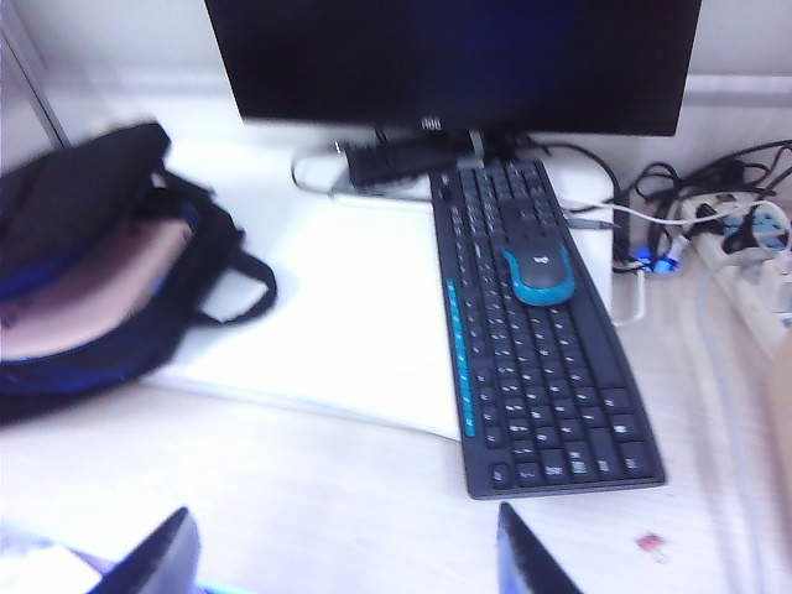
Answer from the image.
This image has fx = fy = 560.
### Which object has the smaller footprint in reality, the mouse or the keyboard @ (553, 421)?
the mouse

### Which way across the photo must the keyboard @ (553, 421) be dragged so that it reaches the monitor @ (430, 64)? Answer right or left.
left

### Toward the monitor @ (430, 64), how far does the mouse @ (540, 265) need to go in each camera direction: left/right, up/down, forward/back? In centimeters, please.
left by 9.5cm, up by 23.0cm, forward by 11.9cm

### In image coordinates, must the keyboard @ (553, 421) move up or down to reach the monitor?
up

